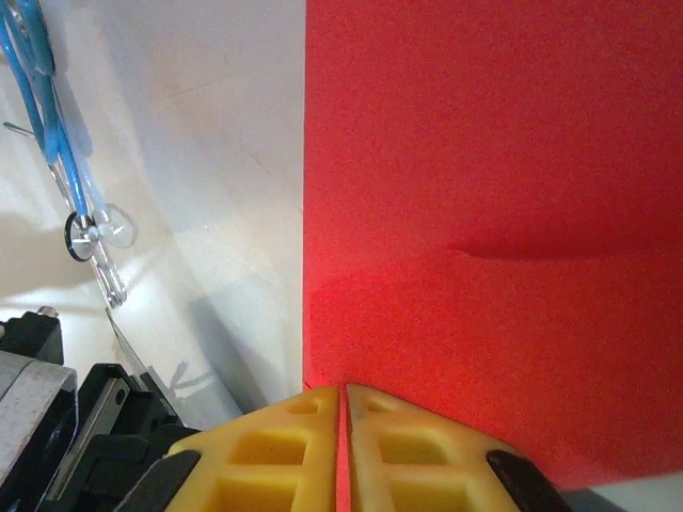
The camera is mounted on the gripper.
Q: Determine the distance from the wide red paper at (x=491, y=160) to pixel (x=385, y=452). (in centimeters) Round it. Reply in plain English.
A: The straight-line distance between the wide red paper at (x=491, y=160) and pixel (x=385, y=452) is 5 centimeters.
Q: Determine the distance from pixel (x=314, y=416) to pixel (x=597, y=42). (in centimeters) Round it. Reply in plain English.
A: The straight-line distance between pixel (x=314, y=416) and pixel (x=597, y=42) is 7 centimeters.
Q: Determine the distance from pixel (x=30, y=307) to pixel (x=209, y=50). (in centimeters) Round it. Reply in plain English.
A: The straight-line distance between pixel (x=30, y=307) and pixel (x=209, y=50) is 66 centimeters.
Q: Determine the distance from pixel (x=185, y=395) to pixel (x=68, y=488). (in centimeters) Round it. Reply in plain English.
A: The straight-line distance between pixel (x=185, y=395) and pixel (x=68, y=488) is 21 centimeters.
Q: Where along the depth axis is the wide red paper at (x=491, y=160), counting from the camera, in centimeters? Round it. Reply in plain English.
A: The wide red paper at (x=491, y=160) has a depth from the camera of 5 centimeters.
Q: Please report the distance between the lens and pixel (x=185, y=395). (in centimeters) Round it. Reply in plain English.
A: The camera is separated from pixel (x=185, y=395) by 34 centimeters.
